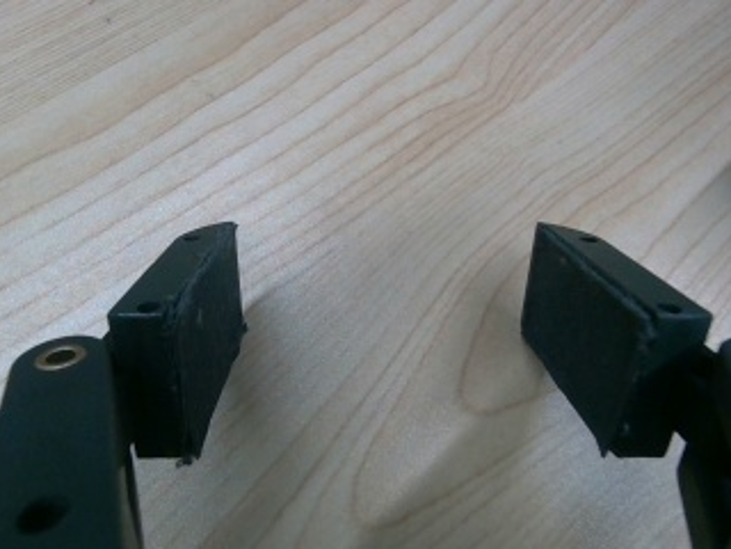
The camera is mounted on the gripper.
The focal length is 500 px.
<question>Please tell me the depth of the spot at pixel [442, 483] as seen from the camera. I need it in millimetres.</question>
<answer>95</answer>
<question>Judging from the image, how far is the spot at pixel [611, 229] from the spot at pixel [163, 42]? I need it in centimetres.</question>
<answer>13.3</answer>
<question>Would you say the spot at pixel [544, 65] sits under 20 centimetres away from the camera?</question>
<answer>Yes.</answer>
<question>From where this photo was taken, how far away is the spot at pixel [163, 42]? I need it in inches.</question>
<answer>5.6</answer>
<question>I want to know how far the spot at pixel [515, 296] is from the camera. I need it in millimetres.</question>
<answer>113</answer>
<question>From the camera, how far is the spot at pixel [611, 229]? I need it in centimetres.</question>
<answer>12.1</answer>
